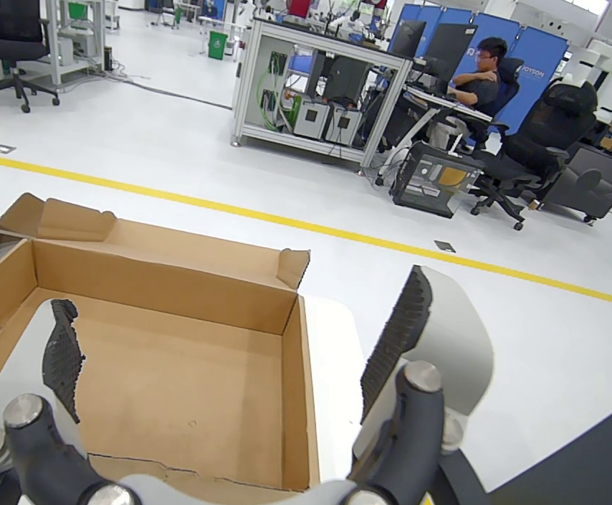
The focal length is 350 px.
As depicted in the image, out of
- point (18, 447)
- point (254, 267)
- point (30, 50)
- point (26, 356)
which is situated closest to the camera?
point (18, 447)

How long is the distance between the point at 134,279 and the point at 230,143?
2.557 metres

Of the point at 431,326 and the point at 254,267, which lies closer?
the point at 431,326

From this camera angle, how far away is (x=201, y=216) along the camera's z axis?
1.833 metres

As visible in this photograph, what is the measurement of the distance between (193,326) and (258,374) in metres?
0.099

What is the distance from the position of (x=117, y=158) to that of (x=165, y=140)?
47.8 centimetres

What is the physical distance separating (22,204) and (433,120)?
2.903m

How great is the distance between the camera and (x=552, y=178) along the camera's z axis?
3.047 meters

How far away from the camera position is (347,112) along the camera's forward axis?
2.736 m

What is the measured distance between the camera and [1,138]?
6.262 ft

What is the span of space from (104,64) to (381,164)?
302.7cm

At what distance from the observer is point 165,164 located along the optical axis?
2.180 m

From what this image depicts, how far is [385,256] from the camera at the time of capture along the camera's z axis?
2.043 metres

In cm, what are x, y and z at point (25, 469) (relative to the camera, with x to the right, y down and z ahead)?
(-5.5, 4.2, 5.4)

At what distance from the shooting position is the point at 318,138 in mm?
2767

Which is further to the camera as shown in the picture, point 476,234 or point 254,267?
point 476,234

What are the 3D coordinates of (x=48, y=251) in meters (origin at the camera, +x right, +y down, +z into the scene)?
(-0.292, -0.003, 0.344)

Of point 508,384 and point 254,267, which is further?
point 508,384

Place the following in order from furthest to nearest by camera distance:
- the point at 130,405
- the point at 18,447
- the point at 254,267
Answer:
the point at 254,267, the point at 130,405, the point at 18,447

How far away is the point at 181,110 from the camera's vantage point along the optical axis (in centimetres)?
304.1

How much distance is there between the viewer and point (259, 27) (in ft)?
7.772

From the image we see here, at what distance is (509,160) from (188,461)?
11.350ft

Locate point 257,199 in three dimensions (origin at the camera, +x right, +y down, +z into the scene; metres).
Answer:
(-0.324, -0.331, 2.151)
